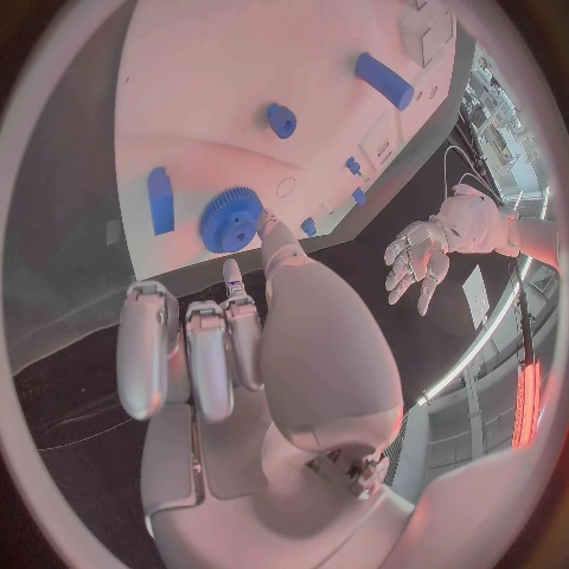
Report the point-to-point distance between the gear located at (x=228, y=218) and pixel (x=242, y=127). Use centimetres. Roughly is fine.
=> 6 centimetres
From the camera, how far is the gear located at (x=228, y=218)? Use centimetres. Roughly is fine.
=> 12 centimetres
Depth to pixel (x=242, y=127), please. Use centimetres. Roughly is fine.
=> 8 centimetres
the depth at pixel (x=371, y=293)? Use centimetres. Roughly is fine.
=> 87 centimetres
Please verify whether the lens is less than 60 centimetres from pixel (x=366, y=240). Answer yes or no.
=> no
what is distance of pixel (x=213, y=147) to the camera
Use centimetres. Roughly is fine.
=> 8 centimetres
